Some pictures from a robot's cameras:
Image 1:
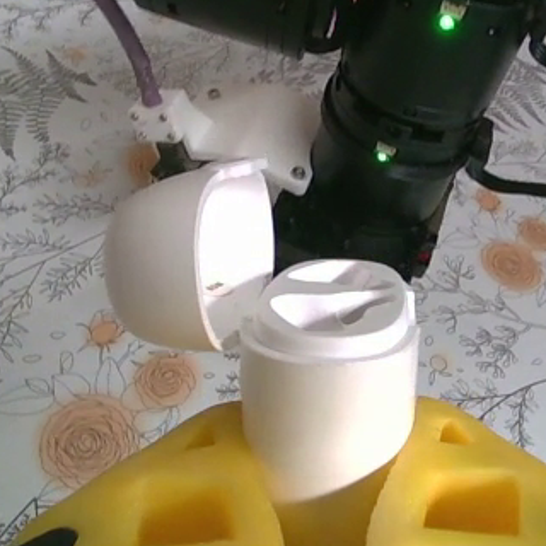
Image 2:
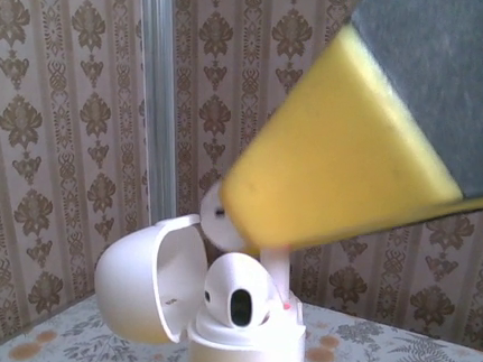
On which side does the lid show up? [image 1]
left
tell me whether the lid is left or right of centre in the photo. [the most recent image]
left
